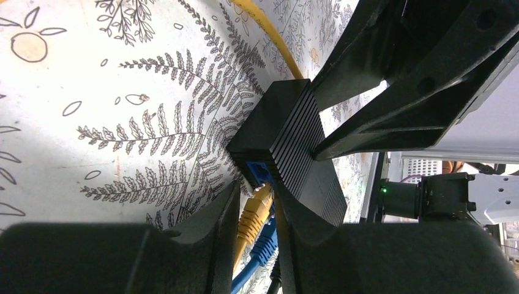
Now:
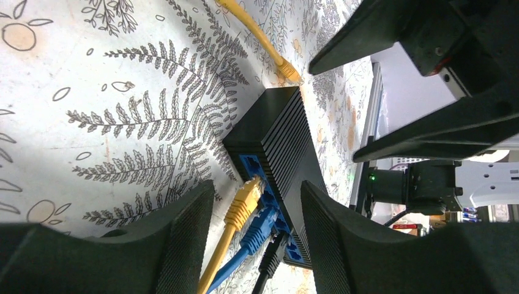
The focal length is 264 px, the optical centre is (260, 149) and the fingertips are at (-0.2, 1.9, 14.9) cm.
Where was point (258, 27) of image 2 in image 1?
[277, 35]
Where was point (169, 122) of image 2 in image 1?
[184, 137]
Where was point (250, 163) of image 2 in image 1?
[258, 169]
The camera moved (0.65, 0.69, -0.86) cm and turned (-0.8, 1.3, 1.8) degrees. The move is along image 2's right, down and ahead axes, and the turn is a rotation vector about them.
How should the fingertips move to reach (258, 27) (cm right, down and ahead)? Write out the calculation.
In image 1: (277, 35)
Lens distortion: small
Corrected for the turn = (277, 35) rotated by (0.8, -1.3, -1.8) degrees = (267, 30)
Disparity in x = 267 - 258 = 9 px, too small to triangulate
Depth: about 18.0 cm
Right of the camera = (x - centre x) * depth / focal length = (258 - 260) * 18.0 / 264 = -0.1 cm
Down from the camera = (y - centre y) * depth / focal length = (27 - 149) * 18.0 / 264 = -8.3 cm
Offset = (right, down, depth) - fingertips = (-0.1, -8.3, 18.0) - (-0.2, 1.9, 14.9) = (0.1, -10.2, 3.1) cm
Between the fingers? no
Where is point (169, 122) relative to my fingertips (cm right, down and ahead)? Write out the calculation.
In image 1: (184, 137)
Lens distortion: small
Corrected for the turn = (184, 137) rotated by (0.8, -1.3, -1.8) degrees = (177, 136)
Disparity in y = 136 - 122 = 14 px
Pixels from centre = 136 - 149 = -13 px
Depth = (focal length * move down - pixels from centre * move ahead) / disparity = (264 * 0.69 - (-13) * (-0.86)) / 14 = (182.16 - 11.18) / 14 = 170.98 / 14 = 12.2 cm
Right of the camera = (x - centre x) * depth / focal length = (169 - 260) * 12.2 / 264 = -4.2 cm
Down from the camera = (y - centre y) * depth / focal length = (122 - 149) * 12.2 / 264 = -1.2 cm
Offset = (right, down, depth) - fingertips = (-4.2, -1.2, 12.2) - (-0.2, 1.9, 14.9) = (-4.0, -3.1, -2.7) cm
Between the fingers? no
